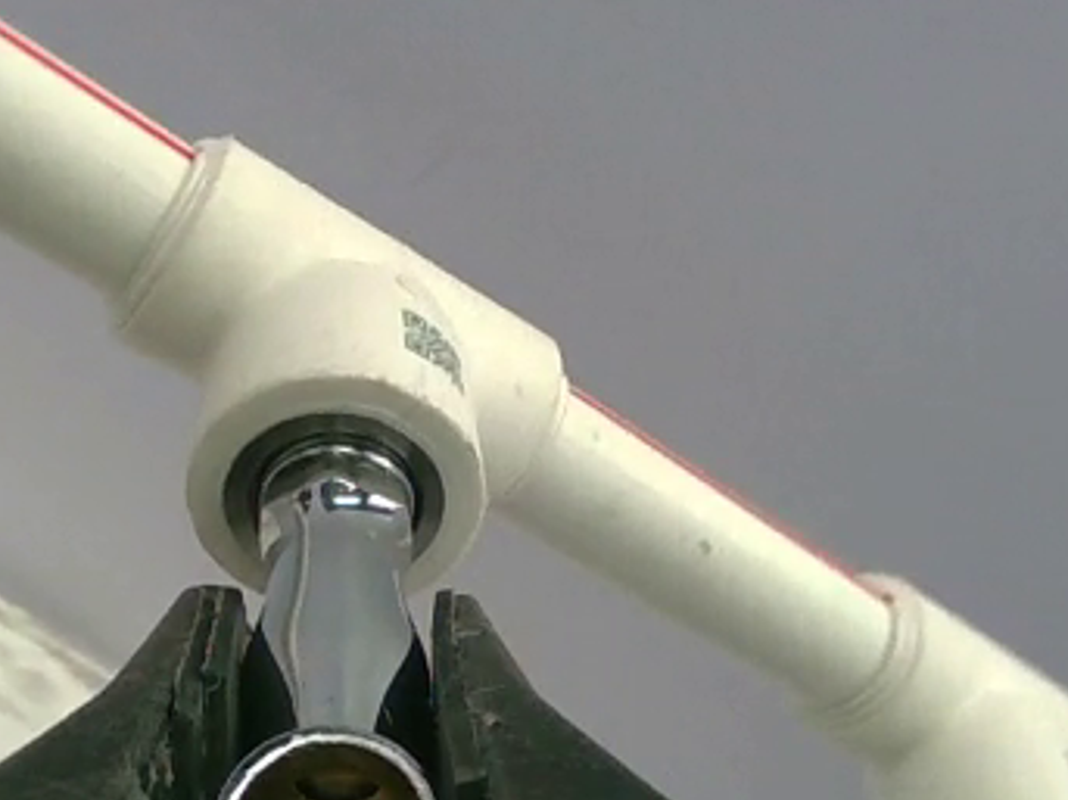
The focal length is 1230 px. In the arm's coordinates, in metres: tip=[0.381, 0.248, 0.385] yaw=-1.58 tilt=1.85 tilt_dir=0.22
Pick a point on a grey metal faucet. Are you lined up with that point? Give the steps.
Grey metal faucet: at (331, 564)
Going straight down, the gripper lands at: (342, 626)
Error right in the image ~ -0.010 m
Error up in the image ~ -0.012 m (as if seen from straight overhead; perspective puts the point's pixel above the landing spot)
Image right, in the arm's axes = (cos(yaw), sin(yaw)) = (cos(-1.58), sin(-1.58)) = (-0.009, -1.000)
Image up, in the arm's axes = (-sin(yaw), cos(yaw)) = (1.000, -0.009)
Move = error right * image right + error up * image up = -0.010 * (-0.009, -1.000) + (-0.012) * (1.000, -0.009) = (-0.012, 0.010) m
Target = tip + move = (0.381, 0.248) + (-0.012, 0.010) = (0.369, 0.258) m
Length of the move = sqrt((-0.012)**2 + 0.010**2) = 0.016 m
Lined up (within 0.02 m)? 0.016 < 0.02, so yes
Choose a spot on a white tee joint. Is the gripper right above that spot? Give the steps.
White tee joint: at (381, 384)
Going straight down, the gripper lands at: (342, 626)
Error right in the image ~ -0.014 m (as if seen from straight overhead; perspective puts the point's pixel right of the landing spot)
Error up in the image ~ 0.005 m
Image right, in the arm's axes = (cos(yaw), sin(yaw)) = (cos(-1.58), sin(-1.58)) = (-0.009, -1.000)
Image up, in the arm's axes = (-sin(yaw), cos(yaw)) = (1.000, -0.009)
Move = error right * image right + error up * image up = -0.014 * (-0.009, -1.000) + 0.005 * (1.000, -0.009) = (0.005, 0.014) m
Target = tip + move = (0.381, 0.248) + (0.005, 0.014) = (0.386, 0.262) m
Length of the move = sqrt(0.005**2 + 0.014**2) = 0.015 m
Lined up (within 0.02 m)? 0.015 < 0.02, so yes
